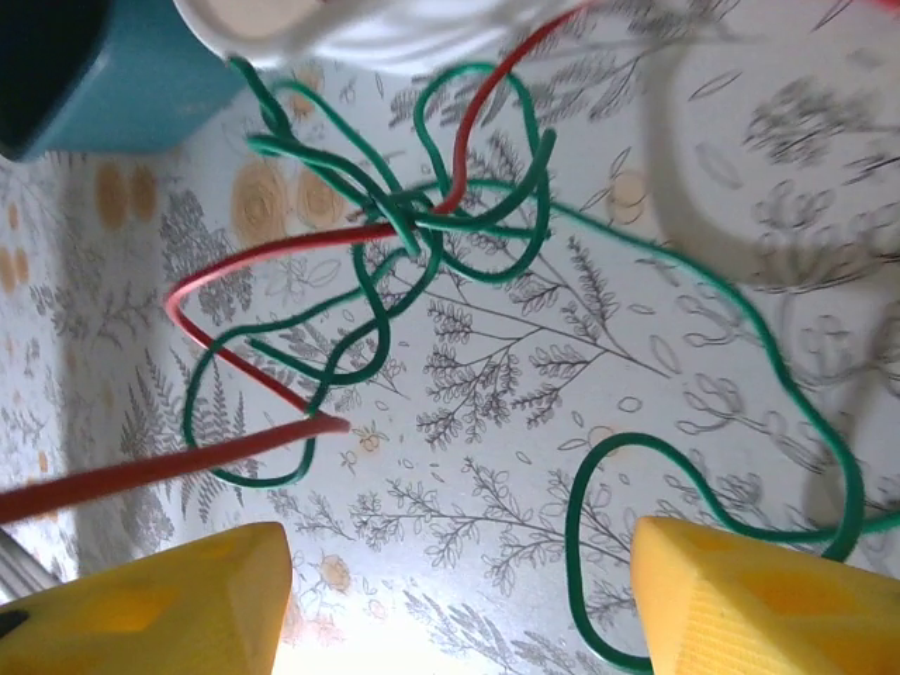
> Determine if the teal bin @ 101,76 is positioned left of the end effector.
Yep.
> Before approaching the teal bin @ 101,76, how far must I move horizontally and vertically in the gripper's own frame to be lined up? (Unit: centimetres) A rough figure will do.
Left by 11 centimetres; up by 7 centimetres.
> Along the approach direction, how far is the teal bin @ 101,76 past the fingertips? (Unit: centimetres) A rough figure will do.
Approx. 13 centimetres.
